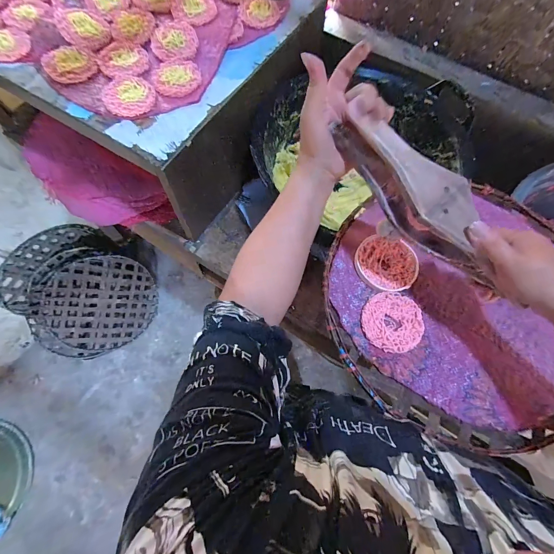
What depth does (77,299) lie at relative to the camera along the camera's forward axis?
3.824 feet

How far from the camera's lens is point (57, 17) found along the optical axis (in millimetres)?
489

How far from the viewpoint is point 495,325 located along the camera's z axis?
1.292 feet

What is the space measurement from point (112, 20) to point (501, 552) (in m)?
0.83

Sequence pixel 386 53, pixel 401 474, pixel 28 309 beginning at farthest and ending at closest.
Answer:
pixel 28 309 > pixel 386 53 > pixel 401 474

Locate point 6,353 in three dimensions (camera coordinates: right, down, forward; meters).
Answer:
(-1.104, 0.312, 1.190)

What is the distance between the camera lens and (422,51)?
29.57 inches

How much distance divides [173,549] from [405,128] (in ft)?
2.57

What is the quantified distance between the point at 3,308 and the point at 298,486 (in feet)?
4.50

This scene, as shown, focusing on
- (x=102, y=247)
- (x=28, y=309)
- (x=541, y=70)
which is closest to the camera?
(x=541, y=70)

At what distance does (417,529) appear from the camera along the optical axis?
7.45 inches

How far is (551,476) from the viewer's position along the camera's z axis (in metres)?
0.52

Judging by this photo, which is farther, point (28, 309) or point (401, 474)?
point (28, 309)

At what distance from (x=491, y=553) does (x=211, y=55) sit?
693mm

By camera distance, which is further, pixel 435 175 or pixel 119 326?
pixel 119 326

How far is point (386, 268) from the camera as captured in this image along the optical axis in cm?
41.1

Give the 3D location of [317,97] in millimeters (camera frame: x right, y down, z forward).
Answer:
(42, -186, 302)

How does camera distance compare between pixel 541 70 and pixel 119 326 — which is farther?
pixel 119 326

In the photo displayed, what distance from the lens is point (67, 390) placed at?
125.0 centimetres

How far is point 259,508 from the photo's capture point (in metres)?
0.16

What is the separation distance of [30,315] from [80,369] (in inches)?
12.21

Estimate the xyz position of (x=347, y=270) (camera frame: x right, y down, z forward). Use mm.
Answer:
(98, -8, 409)

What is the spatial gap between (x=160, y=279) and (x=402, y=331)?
3.966 ft
